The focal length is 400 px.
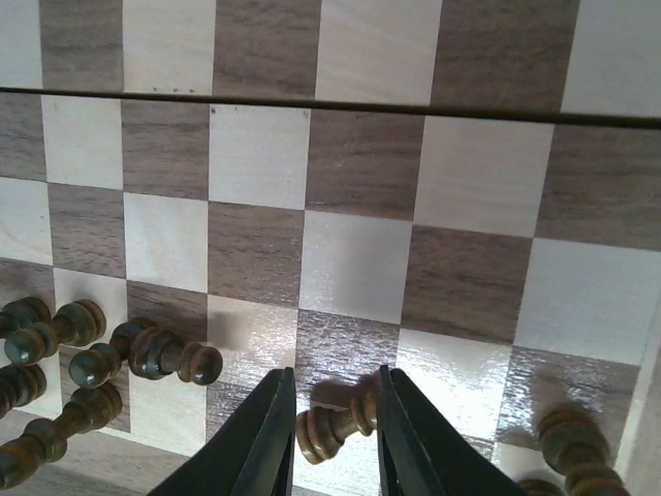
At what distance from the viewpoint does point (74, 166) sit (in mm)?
132

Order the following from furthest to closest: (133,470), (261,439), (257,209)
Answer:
(133,470) > (257,209) > (261,439)

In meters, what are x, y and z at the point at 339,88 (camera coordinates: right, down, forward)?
(0.003, -0.043, 0.107)

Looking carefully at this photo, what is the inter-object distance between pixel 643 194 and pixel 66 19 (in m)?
0.169

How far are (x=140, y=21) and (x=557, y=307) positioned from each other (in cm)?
14.2

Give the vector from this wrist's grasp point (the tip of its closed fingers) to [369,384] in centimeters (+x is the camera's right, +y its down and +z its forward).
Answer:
(1.1, 0.7, 2.6)

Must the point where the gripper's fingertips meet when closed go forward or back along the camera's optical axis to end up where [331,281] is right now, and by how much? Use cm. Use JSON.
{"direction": "forward", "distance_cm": 2.3}

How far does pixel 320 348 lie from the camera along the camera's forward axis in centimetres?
12.3

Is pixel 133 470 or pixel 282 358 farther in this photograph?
pixel 133 470

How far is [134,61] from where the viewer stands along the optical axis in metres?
0.120

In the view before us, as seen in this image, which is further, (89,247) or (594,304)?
(89,247)

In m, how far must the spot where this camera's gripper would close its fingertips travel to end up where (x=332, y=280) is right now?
0.034

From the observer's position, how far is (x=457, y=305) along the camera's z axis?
0.362ft

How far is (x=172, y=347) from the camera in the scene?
124mm

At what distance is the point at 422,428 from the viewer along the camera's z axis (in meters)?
0.063

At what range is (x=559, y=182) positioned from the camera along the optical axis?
0.324ft

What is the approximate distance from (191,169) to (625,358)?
13.0 centimetres

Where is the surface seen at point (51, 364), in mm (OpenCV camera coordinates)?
(-105, 44, 151)

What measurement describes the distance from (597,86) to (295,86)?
0.074 m

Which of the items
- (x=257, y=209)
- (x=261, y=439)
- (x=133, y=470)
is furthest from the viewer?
(x=133, y=470)

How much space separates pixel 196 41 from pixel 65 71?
4.7cm

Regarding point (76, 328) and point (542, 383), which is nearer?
point (542, 383)

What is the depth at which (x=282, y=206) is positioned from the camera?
11.7cm

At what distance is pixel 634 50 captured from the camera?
9.0 cm

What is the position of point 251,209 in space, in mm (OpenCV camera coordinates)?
(-23, -11, 120)

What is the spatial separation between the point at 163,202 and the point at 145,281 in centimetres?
2.8

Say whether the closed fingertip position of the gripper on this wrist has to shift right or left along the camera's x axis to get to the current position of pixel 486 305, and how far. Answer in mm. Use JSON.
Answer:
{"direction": "right", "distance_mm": 41}
